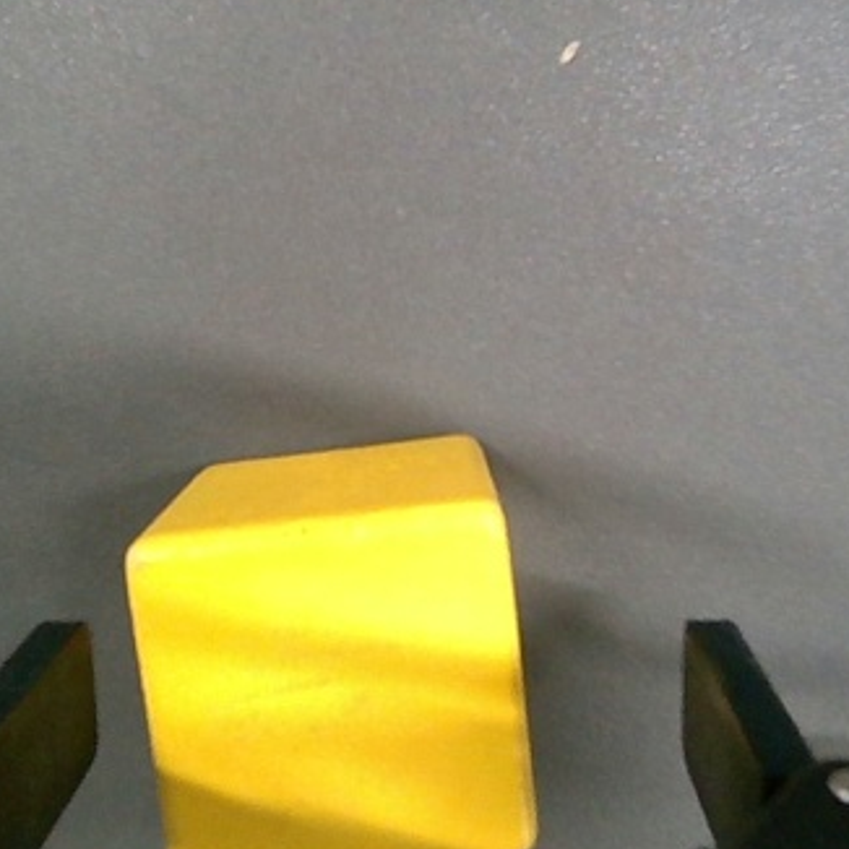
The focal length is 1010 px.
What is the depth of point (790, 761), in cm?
11.3
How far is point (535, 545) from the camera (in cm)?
18.3
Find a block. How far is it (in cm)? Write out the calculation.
Position in the image: (326, 623)
Opposite edges: (143, 690), (520, 642)
Size in pixels = sqrt((520 - 143)^2 + (690 - 642)^2) = 380 px
Actual size ≈ 5.0 cm
Depth = focal length * actual size / size in pixels = 1010 * 5.0 / 380 = 13.3 cm
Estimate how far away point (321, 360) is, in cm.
18.0
